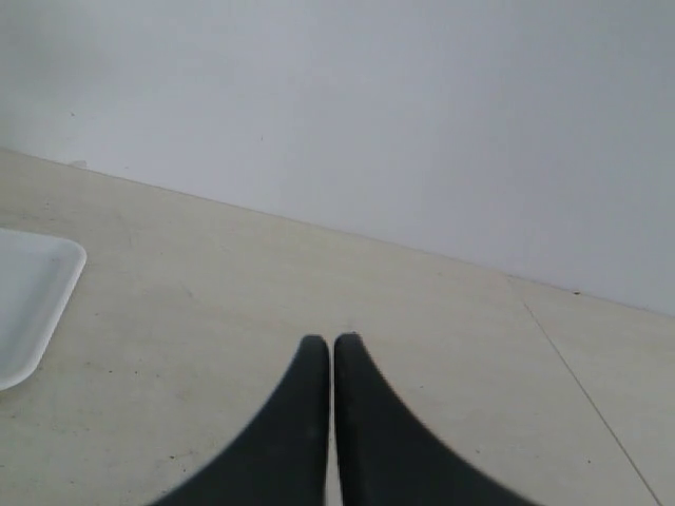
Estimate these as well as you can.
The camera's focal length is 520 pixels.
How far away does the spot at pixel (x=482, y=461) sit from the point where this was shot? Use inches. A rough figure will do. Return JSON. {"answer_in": 16}
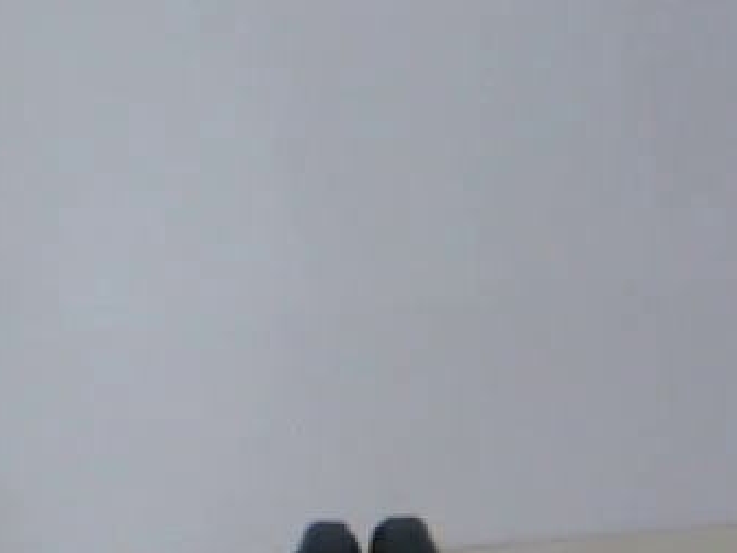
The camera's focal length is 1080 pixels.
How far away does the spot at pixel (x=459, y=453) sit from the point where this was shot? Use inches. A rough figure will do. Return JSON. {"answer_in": 29}
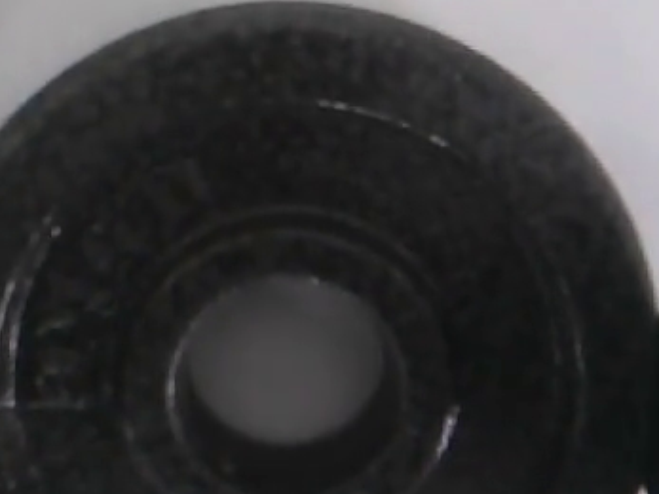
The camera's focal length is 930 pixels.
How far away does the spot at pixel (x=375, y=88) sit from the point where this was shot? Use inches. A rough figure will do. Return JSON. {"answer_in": 4}
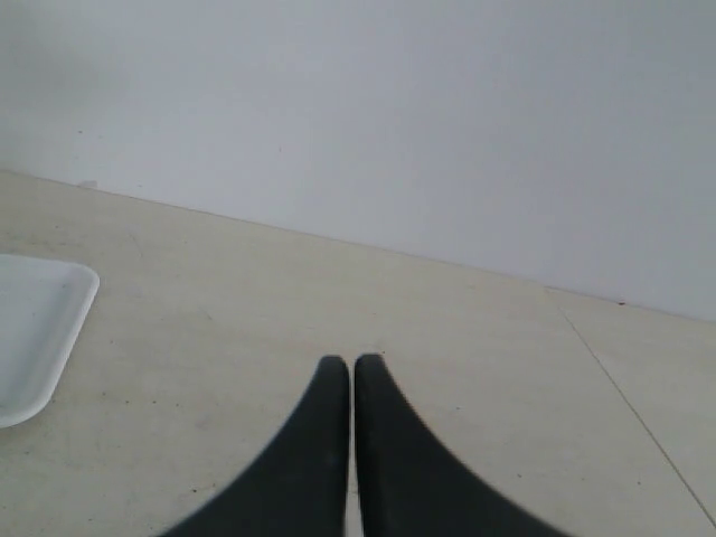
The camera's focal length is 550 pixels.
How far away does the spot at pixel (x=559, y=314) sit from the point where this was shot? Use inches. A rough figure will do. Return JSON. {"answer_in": 27}
